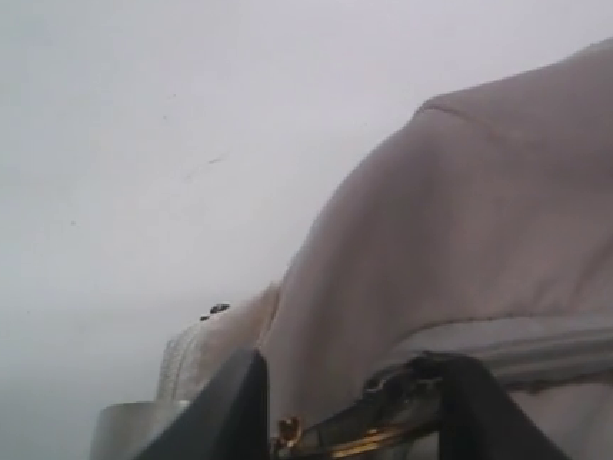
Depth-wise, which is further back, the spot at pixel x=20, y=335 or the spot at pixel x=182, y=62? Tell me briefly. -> The spot at pixel x=182, y=62 is further away.
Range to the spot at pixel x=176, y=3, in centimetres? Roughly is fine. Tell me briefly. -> Somewhere near 41 cm.
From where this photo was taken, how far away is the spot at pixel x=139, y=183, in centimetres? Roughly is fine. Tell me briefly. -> Somewhere near 36 cm.
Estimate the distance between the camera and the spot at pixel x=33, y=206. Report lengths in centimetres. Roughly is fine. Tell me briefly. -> Roughly 36 cm from the viewpoint.
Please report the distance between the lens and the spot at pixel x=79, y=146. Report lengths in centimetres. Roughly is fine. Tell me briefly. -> Roughly 37 cm.
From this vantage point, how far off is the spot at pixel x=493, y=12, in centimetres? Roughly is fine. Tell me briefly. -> 40 cm from the camera.
